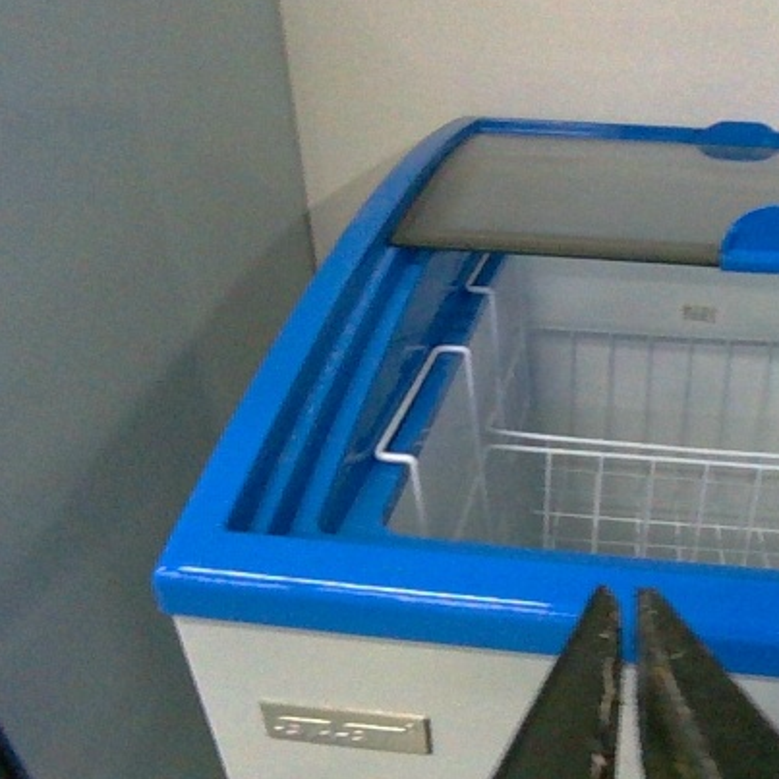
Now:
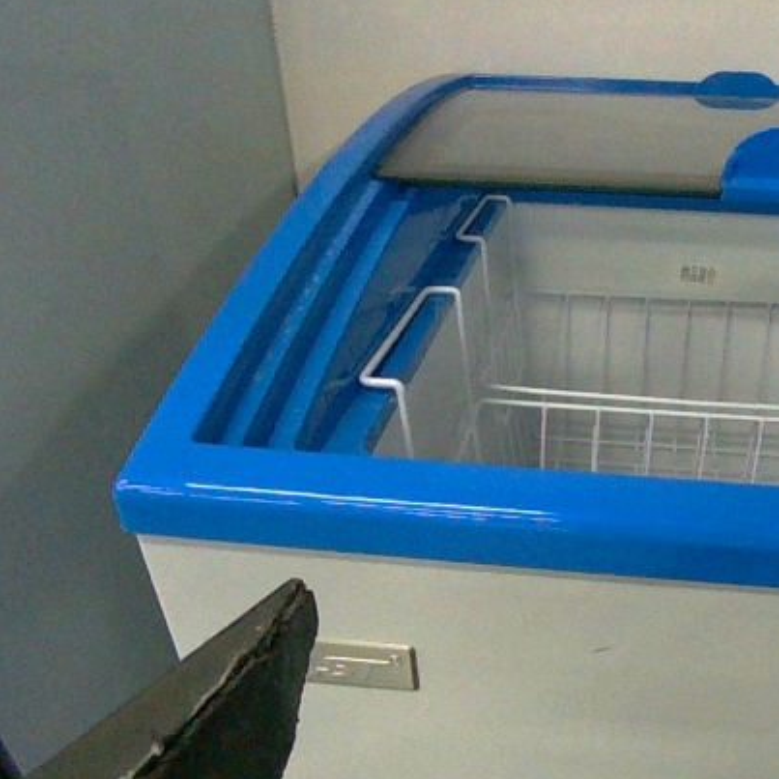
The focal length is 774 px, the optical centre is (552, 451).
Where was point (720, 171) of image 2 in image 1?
[718, 242]
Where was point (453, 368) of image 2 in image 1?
[462, 422]
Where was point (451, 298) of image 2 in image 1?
[460, 356]
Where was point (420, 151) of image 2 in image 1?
[432, 214]
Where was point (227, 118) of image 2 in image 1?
[244, 164]
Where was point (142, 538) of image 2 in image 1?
[178, 619]
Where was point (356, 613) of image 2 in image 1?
[374, 688]
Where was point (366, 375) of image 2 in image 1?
[381, 449]
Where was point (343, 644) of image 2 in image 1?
[362, 713]
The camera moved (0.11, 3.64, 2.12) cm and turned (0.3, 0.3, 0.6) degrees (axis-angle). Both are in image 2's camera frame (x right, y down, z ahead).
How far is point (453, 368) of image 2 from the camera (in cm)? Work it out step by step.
In image 1: (462, 422)
Lens distortion: small
With the camera's turn undone = (462, 422) rotated by (-0.3, -0.3, -0.6) degrees = (458, 427)
Shift in y = 427 − 368 = 59 px
Pixels from centre = 427 − 451 = -24 px
Depth = (focal length × move down − pixels from centre × move ahead) / shift = (774 × 3.64 − (-24) × 2.12) / 59 = (2817.36 − (-50.88)) / 59 = 2868.24 / 59 = 48.6 cm
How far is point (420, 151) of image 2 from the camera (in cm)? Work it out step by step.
In image 1: (432, 214)
Lens distortion: small
With the camera's turn undone = (432, 214) rotated by (-0.3, -0.3, -0.6) degrees = (426, 220)
Shift in y = 220 − 151 = 69 px
Pixels from centre = 220 − 451 = -231 px
Depth = (focal length × move down − pixels from centre × move ahead) / shift = (774 × 3.64 − (-231) × 2.12) / 69 = (2817.36 − (-489.72)) / 69 = 3307.08 / 69 = 47.9 cm
